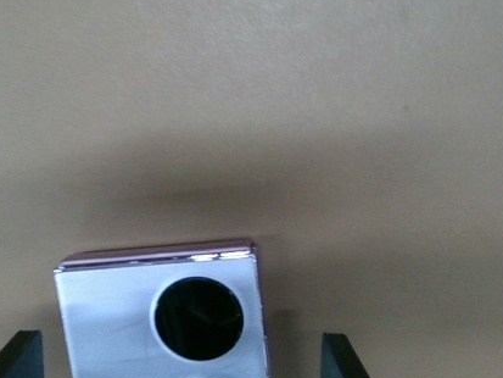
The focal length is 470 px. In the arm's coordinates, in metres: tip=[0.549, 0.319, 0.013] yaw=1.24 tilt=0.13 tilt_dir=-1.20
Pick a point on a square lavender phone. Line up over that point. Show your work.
Square lavender phone: at (165, 321)
Going straight down, the gripper lands at: (185, 336)
Offset right in the picture ≈ -0.008 m
Offset up in the picture ≈ 0.006 m
Picture right, in the arm's axes = (cos(yaw), sin(yaw)) = (cos(1.24), sin(1.24)) = (0.325, 0.946)
Picture up, in the arm's axes = (-sin(yaw), cos(yaw)) = (-0.946, 0.325)
Move = offset right * picture right + offset up * picture up = -0.008 * (0.325, 0.946) + 0.006 * (-0.946, 0.325) = (-0.008, -0.006) m
Target = tip + move = (0.549, 0.319) + (-0.008, -0.006) = (0.541, 0.313) m
Distance to move = sqrt((-0.008)^2 + (-0.006)^2) = 0.010 m
Already lined up (within 0.02 m)? 0.010 < 0.02, so yes
